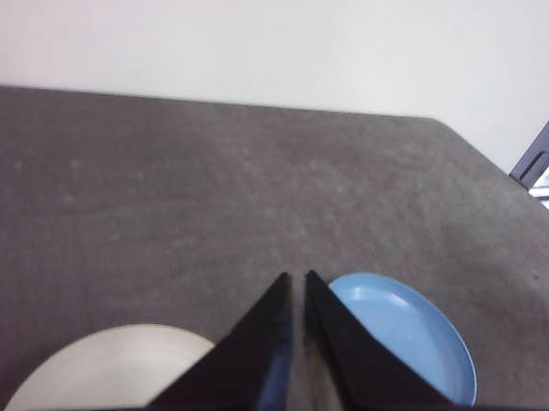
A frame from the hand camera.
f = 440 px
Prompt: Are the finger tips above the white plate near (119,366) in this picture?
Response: Yes.

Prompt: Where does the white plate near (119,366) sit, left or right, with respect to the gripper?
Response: Horizontally, the white plate near (119,366) is offset from the gripper to the left.

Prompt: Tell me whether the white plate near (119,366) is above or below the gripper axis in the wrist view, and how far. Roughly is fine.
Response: In the end effector frame, the vertical misalignment between the approach axis and the white plate near (119,366) is 23 cm down.

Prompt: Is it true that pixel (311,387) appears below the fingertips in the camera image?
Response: Yes.

